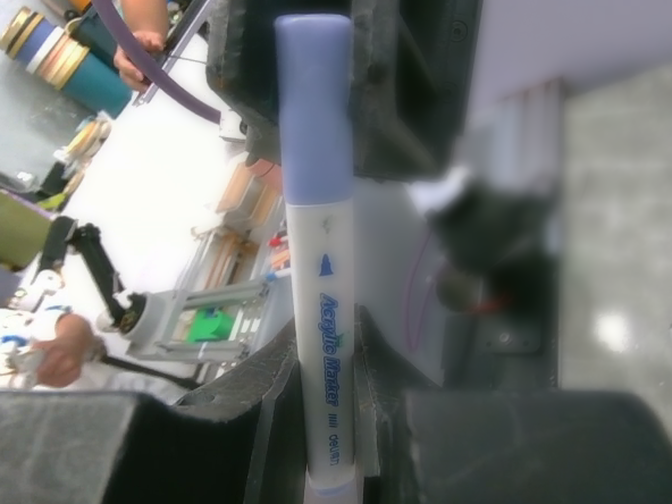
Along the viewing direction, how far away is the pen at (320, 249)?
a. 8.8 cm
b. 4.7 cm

a

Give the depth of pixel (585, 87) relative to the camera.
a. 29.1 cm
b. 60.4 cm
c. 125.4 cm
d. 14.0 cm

b

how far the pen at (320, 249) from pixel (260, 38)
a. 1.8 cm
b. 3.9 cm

b

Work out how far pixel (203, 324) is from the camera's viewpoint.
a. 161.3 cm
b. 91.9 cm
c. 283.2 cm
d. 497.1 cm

b

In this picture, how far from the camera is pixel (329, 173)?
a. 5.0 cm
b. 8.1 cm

b

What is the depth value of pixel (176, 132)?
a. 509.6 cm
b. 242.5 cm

b

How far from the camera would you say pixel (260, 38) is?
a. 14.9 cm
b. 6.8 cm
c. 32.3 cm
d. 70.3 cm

b

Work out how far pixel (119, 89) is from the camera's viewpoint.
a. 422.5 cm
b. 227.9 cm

b

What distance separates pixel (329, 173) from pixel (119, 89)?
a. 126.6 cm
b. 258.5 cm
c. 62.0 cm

b

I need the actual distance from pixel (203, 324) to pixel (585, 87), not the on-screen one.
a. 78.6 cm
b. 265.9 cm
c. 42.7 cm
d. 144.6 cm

a

